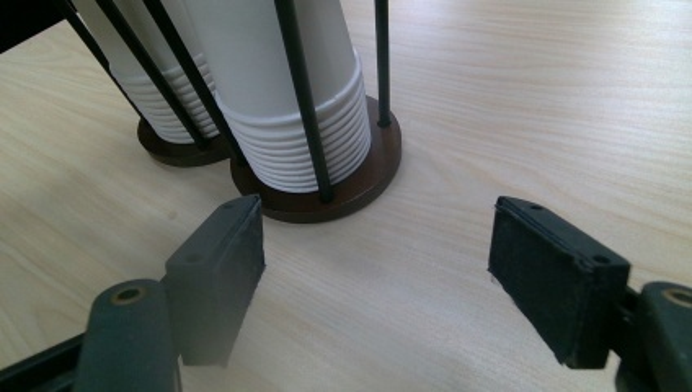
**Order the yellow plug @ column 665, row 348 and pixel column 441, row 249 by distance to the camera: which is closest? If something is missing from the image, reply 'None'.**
None

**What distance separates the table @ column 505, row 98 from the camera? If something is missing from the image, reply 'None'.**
23.7 centimetres

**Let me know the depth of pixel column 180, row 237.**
20.7 centimetres

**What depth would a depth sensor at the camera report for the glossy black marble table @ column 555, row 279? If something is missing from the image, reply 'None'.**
None

